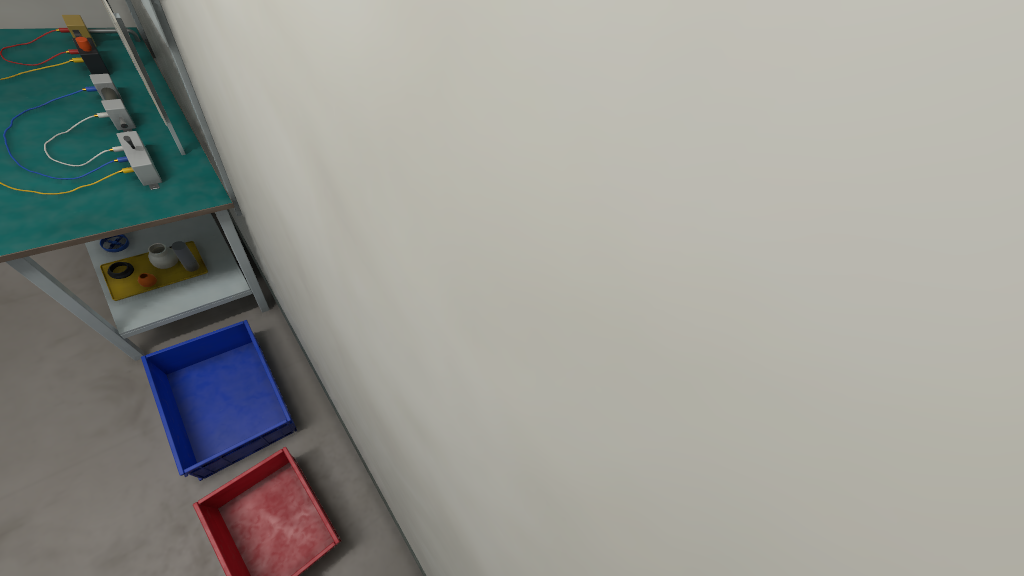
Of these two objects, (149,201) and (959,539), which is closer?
(959,539)

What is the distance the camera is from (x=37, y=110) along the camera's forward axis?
124.6 cm

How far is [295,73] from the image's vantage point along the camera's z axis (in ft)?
1.115

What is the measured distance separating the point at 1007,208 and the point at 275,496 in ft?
6.470

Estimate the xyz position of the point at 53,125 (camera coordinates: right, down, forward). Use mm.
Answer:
(-1489, -528, 1235)

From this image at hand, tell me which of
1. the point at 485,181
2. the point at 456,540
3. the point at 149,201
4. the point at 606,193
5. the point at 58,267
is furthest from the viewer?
the point at 58,267

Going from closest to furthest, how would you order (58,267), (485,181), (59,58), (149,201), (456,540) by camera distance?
1. (485,181)
2. (456,540)
3. (149,201)
4. (59,58)
5. (58,267)

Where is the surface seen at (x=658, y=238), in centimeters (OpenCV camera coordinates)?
(4.9, -1.6, 12.6)

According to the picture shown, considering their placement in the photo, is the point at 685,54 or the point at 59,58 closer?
the point at 685,54

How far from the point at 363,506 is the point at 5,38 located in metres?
2.168

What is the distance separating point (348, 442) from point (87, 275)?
1.419 meters

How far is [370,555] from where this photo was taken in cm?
151.8

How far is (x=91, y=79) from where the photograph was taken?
1.278 metres

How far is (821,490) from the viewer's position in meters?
0.117

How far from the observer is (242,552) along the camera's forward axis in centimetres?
140.5

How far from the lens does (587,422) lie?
0.660 ft

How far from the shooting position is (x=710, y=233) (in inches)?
4.43

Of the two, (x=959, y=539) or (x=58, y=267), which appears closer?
(x=959, y=539)

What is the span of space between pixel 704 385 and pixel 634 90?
10.1 centimetres

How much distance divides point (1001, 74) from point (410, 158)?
0.756ft

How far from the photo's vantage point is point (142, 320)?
1.509m

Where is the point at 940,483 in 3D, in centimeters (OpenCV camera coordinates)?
(10.5, 4.8, 9.3)

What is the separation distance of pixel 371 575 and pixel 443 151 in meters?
1.828
